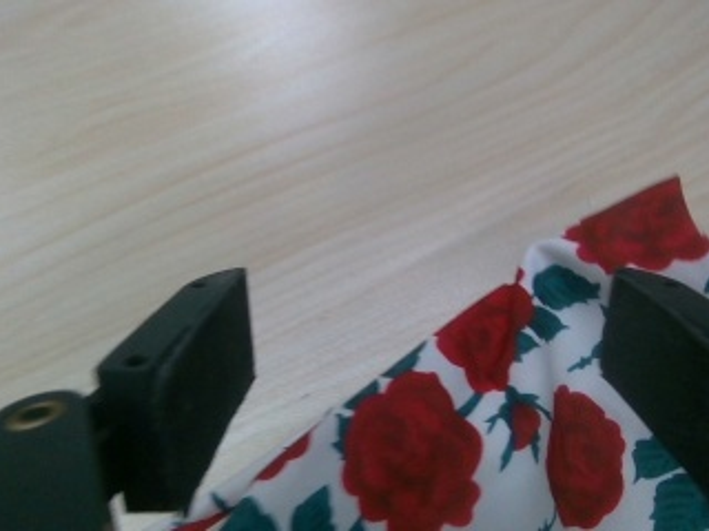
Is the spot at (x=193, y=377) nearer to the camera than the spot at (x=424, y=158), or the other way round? The spot at (x=193, y=377) is closer.
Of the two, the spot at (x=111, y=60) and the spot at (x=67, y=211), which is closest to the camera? I'd say the spot at (x=67, y=211).
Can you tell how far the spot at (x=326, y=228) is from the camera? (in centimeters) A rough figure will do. That's 19 cm.
